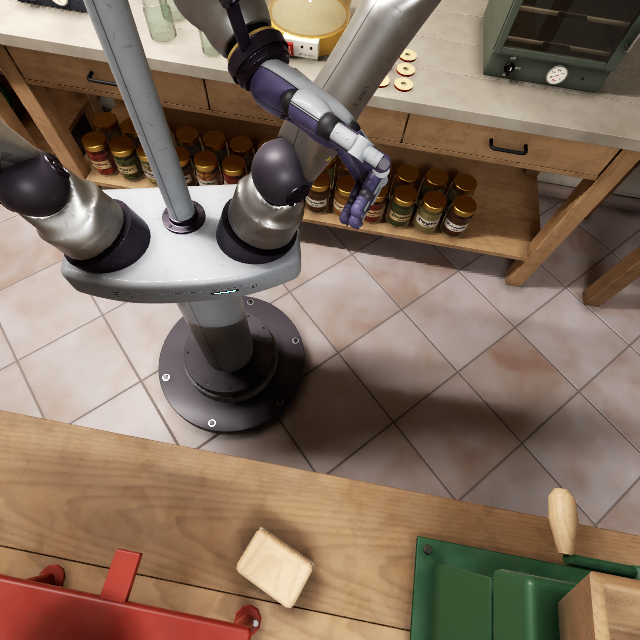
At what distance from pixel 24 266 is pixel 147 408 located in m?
0.84

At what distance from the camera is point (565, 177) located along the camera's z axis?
197.7 centimetres

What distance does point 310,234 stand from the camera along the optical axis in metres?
1.91

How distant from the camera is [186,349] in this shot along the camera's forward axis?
1.49 metres

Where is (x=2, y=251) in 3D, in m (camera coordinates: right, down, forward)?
(-1.339, -0.289, 1.782)

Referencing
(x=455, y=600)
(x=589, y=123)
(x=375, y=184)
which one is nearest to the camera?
(x=375, y=184)

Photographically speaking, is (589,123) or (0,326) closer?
(589,123)

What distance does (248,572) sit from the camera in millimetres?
553

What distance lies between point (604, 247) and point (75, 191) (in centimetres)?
213.4

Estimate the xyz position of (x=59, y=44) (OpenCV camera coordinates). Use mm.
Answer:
(-715, -756, 1160)

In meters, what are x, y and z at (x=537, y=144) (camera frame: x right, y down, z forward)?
(0.622, -0.502, 1.209)

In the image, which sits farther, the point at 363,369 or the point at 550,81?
the point at 363,369

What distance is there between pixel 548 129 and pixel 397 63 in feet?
1.48

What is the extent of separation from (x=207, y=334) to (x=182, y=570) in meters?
0.68

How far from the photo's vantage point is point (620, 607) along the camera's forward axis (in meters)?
0.30

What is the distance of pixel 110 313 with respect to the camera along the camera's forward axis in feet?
5.52

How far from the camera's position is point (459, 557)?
1.967 feet

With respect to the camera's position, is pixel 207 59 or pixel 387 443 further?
pixel 387 443

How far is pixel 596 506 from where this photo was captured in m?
1.46

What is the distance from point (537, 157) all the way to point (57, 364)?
177.9cm

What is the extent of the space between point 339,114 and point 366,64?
0.22m

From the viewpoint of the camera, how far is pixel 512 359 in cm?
168.7

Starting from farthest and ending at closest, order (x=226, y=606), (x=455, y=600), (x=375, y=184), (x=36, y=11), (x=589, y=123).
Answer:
(x=36, y=11), (x=589, y=123), (x=226, y=606), (x=455, y=600), (x=375, y=184)
